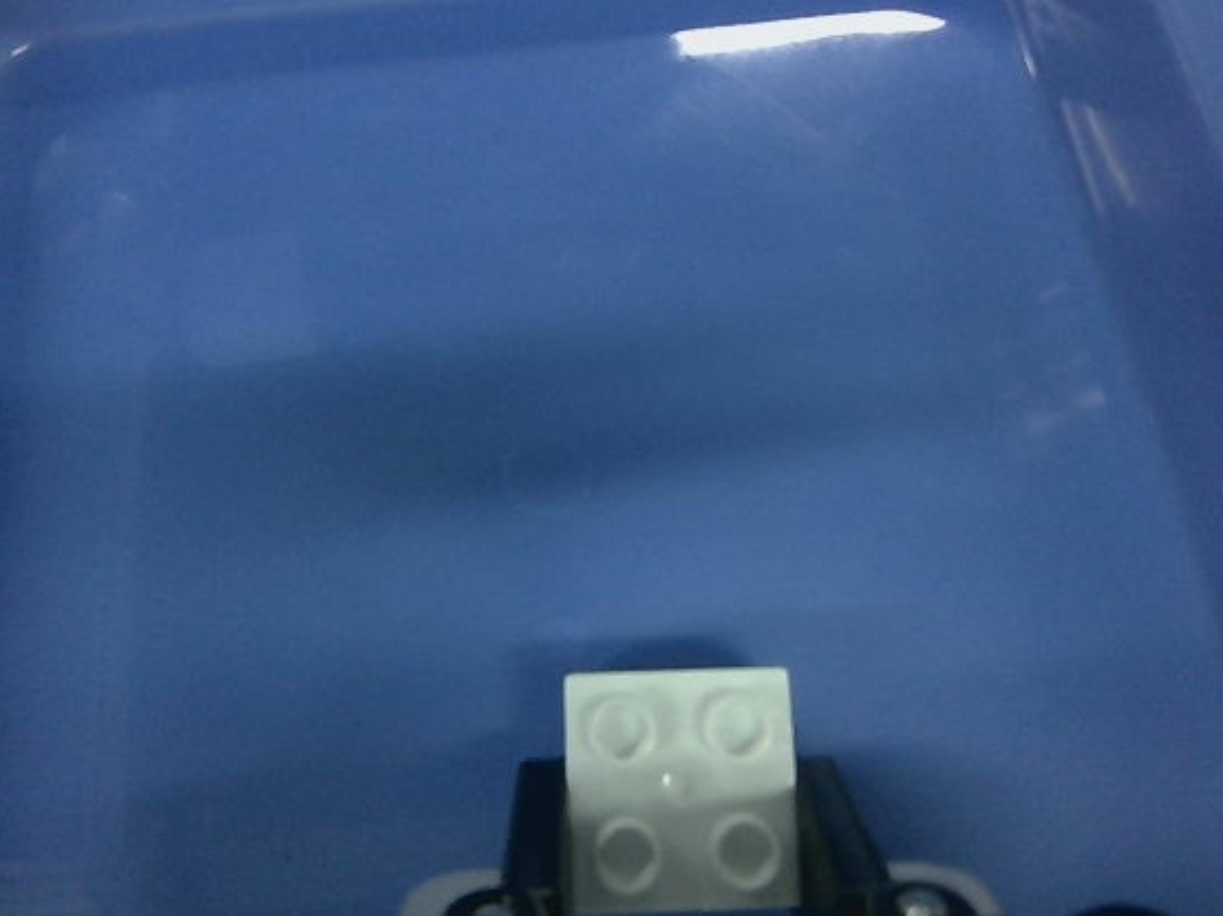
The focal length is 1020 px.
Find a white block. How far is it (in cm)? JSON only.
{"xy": [683, 769], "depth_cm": 14.1}
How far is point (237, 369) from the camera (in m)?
0.191
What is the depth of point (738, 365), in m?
0.187
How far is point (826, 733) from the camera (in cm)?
16.4
